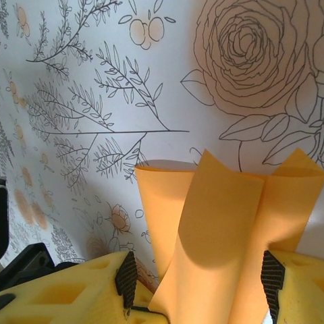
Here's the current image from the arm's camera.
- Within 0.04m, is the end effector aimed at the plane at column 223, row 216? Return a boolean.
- True
